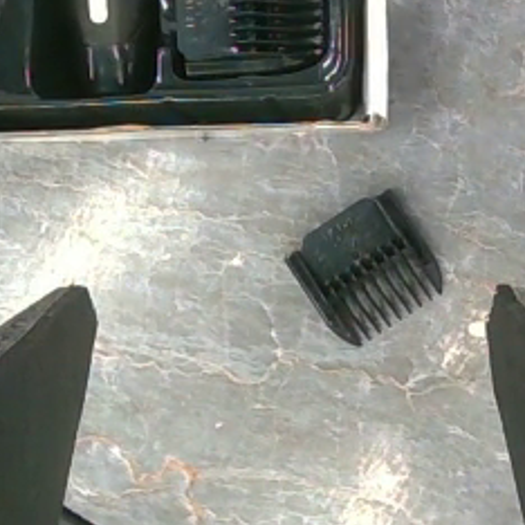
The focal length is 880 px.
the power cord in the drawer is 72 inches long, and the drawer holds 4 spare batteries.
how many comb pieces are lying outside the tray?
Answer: there is one comb piece outside the tray.
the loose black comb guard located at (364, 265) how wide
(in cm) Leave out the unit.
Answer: 5.0
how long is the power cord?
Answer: the power cord is 72 inches long.
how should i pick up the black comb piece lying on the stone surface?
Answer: gently, avoiding bending the teeth
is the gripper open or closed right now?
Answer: the gripper is open.
